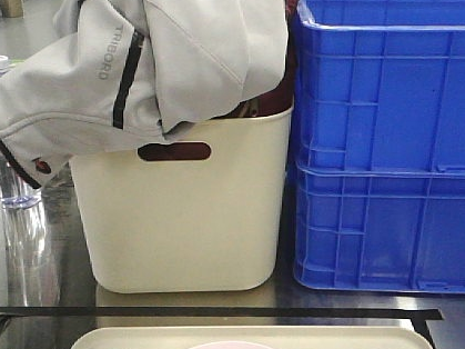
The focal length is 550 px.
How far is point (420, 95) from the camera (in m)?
0.567
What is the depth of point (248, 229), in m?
0.622
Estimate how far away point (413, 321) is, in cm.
63.2
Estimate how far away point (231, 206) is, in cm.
60.9
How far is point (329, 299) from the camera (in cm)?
66.4
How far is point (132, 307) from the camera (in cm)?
66.4
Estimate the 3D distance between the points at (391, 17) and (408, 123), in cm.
31.1
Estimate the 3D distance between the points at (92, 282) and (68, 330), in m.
0.081
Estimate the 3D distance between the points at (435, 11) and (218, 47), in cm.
48.9
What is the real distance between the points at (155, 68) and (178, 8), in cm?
5.5
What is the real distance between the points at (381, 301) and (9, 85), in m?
0.476
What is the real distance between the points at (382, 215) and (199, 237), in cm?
21.2
